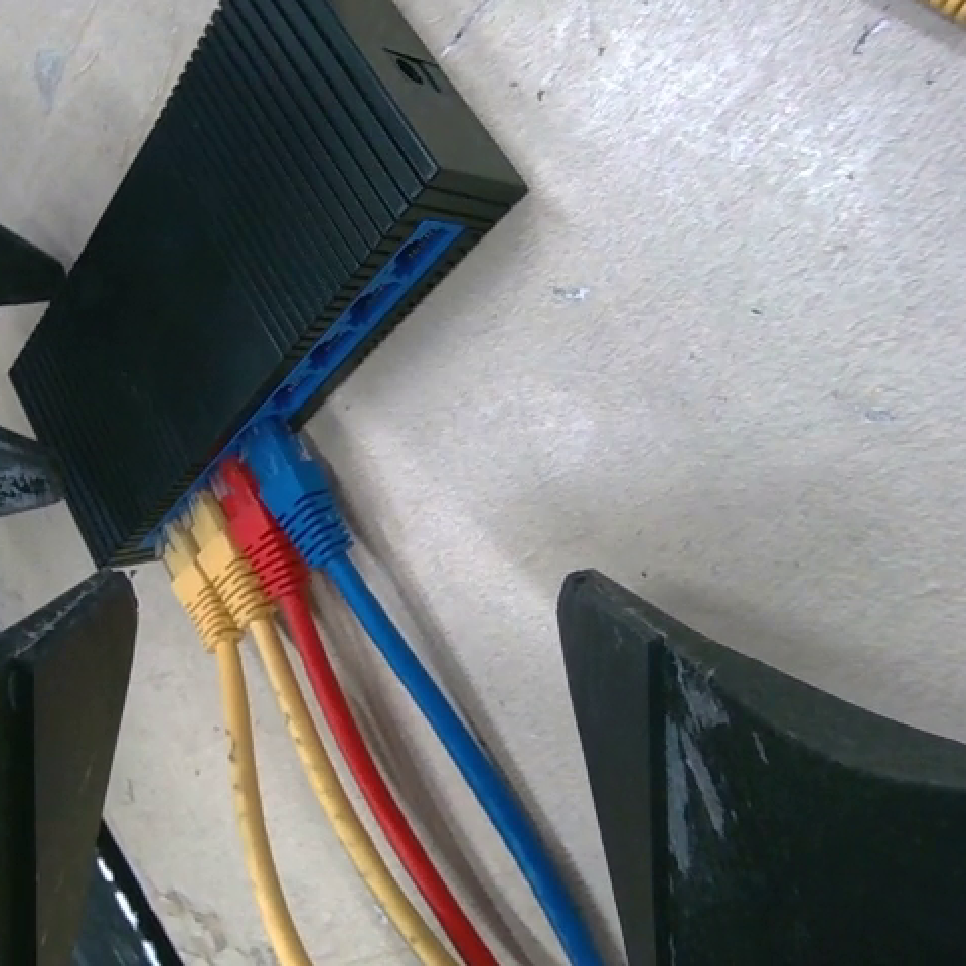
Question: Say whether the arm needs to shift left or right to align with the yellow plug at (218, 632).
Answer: Looks like left.

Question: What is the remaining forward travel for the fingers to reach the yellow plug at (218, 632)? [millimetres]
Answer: Looks like 41 mm.

